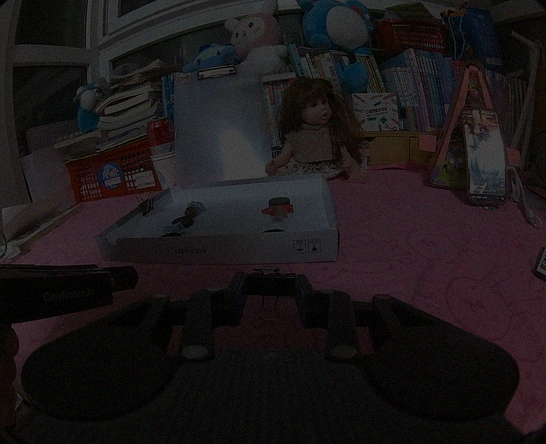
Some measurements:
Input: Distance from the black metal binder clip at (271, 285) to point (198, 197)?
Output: 38 centimetres.
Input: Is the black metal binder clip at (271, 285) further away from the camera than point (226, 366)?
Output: Yep.
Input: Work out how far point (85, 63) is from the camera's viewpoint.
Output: 65 centimetres.
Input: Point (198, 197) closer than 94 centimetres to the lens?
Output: Yep.
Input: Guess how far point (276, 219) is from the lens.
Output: 35 centimetres.
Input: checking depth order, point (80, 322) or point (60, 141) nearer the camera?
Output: Point (80, 322).
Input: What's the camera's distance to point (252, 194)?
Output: 46 centimetres.
